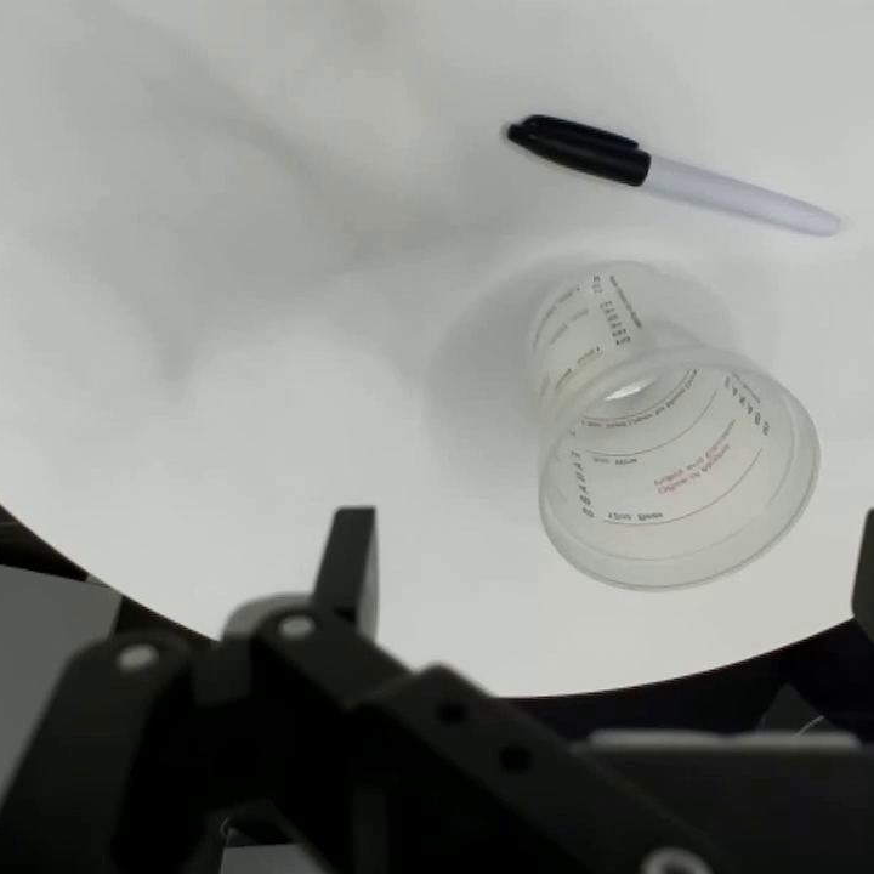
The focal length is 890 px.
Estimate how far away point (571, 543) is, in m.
0.332
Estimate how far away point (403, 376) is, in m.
0.388
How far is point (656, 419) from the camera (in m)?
0.394
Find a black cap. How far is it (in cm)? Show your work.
Location: (589, 149)
Edges: (509, 127), (648, 167)
Span in the image = sqrt((648 - 509)^2 + (167 - 127)^2) = 145 px
True span: about 5.5 cm
Depth = focal length * true span / span in the image = 890 * 5.5 / 145 = 33.8 cm
